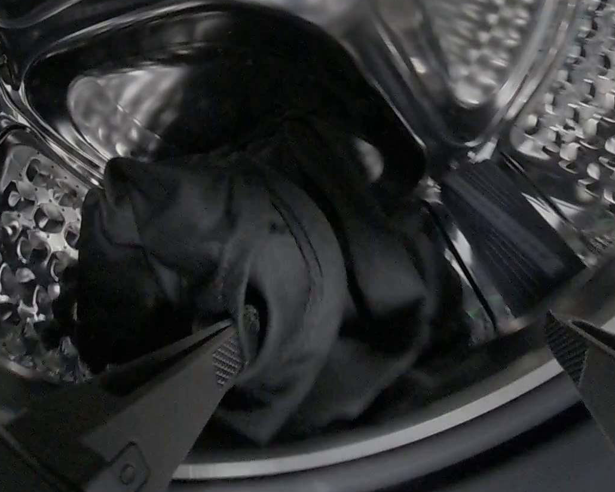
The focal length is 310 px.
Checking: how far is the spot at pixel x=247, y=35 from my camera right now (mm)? 183 mm
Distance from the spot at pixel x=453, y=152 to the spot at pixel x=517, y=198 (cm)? 8.5 cm
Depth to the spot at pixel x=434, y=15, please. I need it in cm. 17.3 cm
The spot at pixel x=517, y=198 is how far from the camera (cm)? 21.8 cm
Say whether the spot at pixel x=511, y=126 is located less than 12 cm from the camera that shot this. no
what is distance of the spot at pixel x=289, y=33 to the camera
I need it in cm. 18.0 cm
